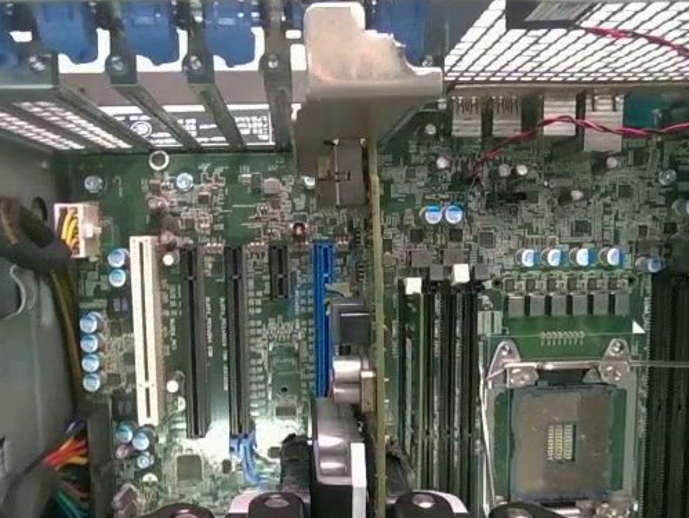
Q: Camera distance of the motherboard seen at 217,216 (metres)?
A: The camera is separated from the motherboard seen at 217,216 by 0.250 metres.
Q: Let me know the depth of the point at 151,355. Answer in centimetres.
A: In this image, the depth of the point at 151,355 is roughly 23.6 centimetres.
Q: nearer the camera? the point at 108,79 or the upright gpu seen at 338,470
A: Between the point at 108,79 and the upright gpu seen at 338,470, the lens is nearest to the upright gpu seen at 338,470.
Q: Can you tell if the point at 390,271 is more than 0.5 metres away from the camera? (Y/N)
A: N.
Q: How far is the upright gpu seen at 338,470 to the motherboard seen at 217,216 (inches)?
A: A straight line from the upright gpu seen at 338,470 to the motherboard seen at 217,216 would be 6.3 inches long.
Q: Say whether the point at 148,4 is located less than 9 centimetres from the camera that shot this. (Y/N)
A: N.
